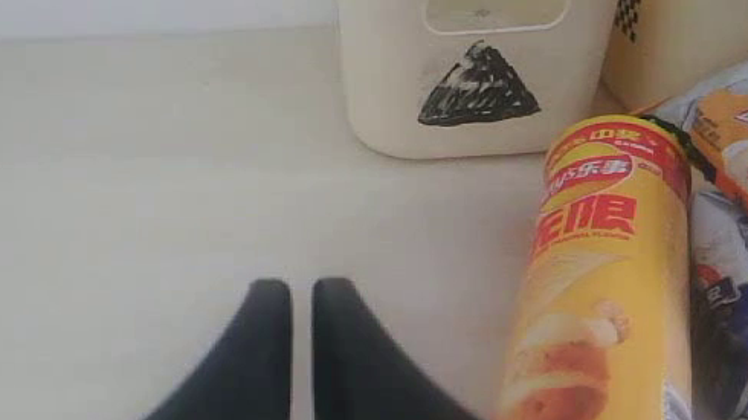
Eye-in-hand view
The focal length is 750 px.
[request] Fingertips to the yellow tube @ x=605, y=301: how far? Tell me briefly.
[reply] 185 millimeters in a straight line.
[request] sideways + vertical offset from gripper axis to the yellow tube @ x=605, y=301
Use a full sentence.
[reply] Move the gripper 106 millimeters to the right and 71 millimeters down.
